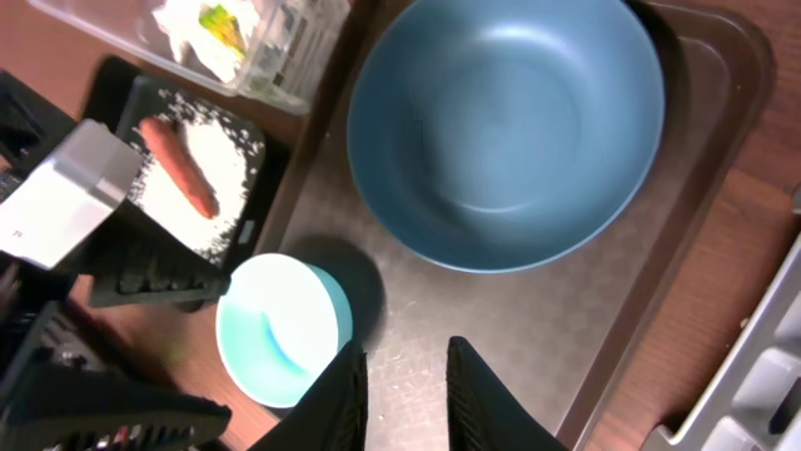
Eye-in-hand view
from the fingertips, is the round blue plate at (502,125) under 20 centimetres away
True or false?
false

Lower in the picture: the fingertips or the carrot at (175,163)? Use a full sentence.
In the picture, the fingertips appear lower than the carrot at (175,163).

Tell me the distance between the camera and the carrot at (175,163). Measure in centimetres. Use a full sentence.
Seen from the camera, the carrot at (175,163) lies at a depth of 40.7 centimetres.

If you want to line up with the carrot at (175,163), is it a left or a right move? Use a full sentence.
With the gripper as reference, the carrot at (175,163) sits to the left.

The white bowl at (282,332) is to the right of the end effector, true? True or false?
false

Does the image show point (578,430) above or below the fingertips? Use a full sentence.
Point (578,430) appears below the fingertips in the image.

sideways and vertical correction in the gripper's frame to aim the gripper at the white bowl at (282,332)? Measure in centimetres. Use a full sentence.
To center the white bowl at (282,332) on the tool axis, the gripper moves 10.6 centimetres left and 17.4 centimetres down.

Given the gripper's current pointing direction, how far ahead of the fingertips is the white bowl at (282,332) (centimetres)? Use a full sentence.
Projected onto the approach axis, the distance from the fingertips to the white bowl at (282,332) comes to 22.4 centimetres.

